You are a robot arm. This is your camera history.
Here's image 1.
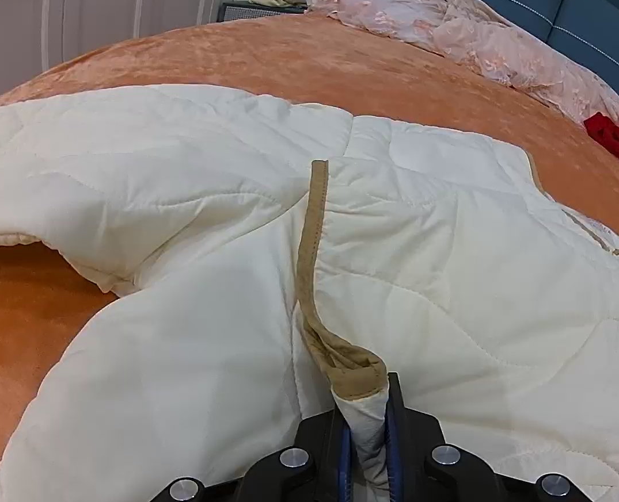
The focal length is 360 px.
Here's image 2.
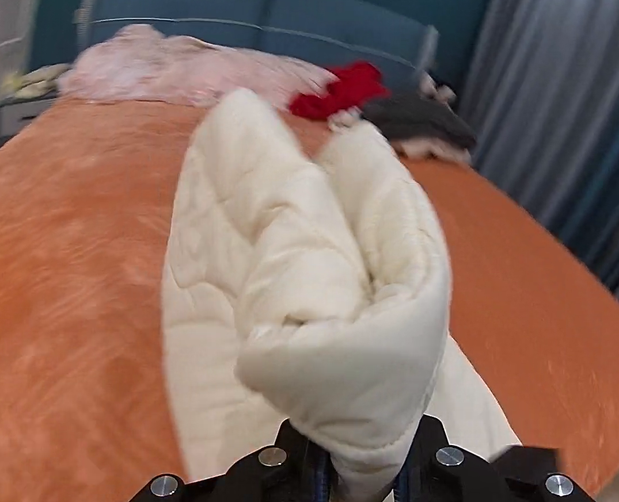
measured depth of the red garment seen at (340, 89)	139 cm
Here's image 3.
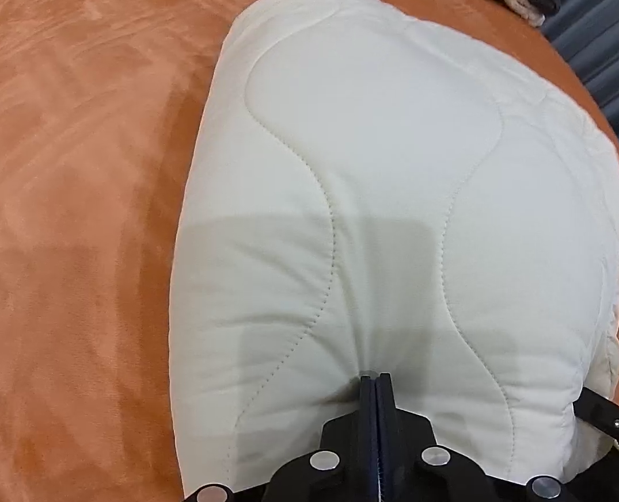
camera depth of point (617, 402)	25 cm
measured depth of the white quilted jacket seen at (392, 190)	12 cm
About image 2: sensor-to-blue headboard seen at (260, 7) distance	146 cm
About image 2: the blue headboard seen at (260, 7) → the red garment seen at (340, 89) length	66 cm
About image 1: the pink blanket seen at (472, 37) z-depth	92 cm
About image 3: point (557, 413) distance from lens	12 cm
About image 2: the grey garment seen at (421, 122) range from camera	114 cm
